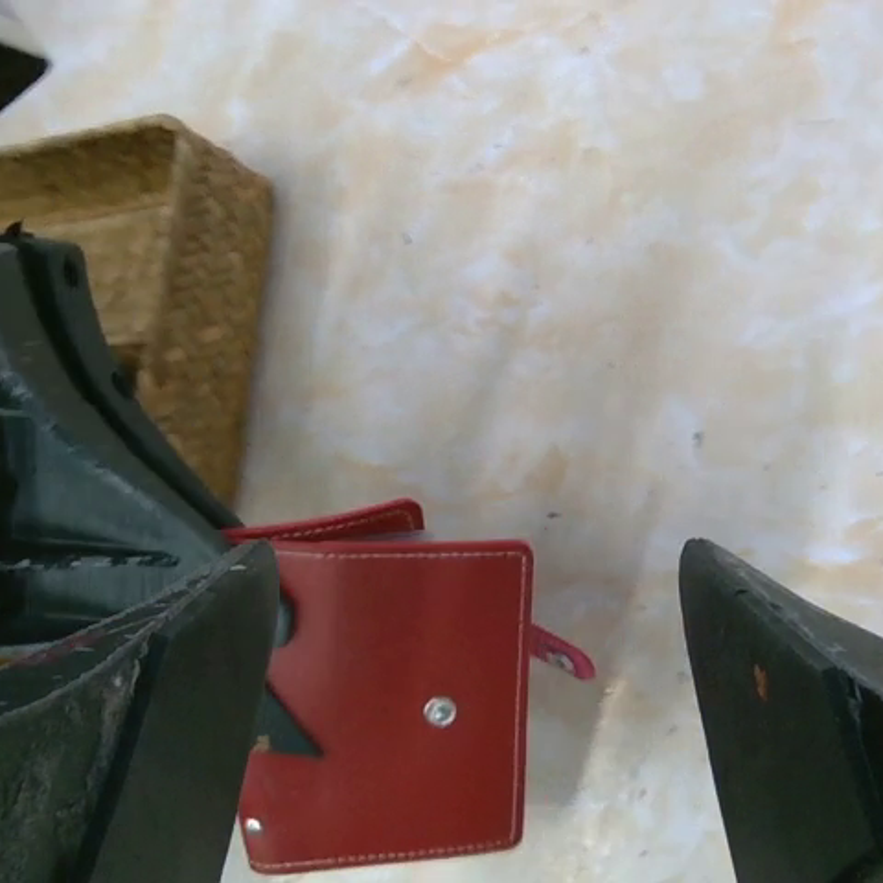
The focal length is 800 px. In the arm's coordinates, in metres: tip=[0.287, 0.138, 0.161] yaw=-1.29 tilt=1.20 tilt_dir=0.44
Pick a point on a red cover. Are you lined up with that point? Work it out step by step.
Red cover: at (416, 635)
Going straight down, the gripper lands at: (643, 622)
Offset right in the image ~ -0.045 m
Offset up in the image ~ -0.010 m
Image right, in the arm's axes = (cos(yaw), sin(yaw)) = (cos(-1.29), sin(-1.29)) = (0.277, -0.961)
Image up, in the arm's axes = (-sin(yaw), cos(yaw)) = (0.961, 0.277)
Move = offset right * image right + offset up * image up = -0.045 * (0.277, -0.961) + (-0.010) * (0.961, 0.277) = (-0.022, 0.040) m
New position = tip + move = (0.287, 0.138) + (-0.022, 0.040) = (0.265, 0.178) m
Length of the move = sqrt((-0.022)**2 + 0.040**2) = 0.046 m
Lined up (within 0.02 m)? 0.046 >= 0.02, so no
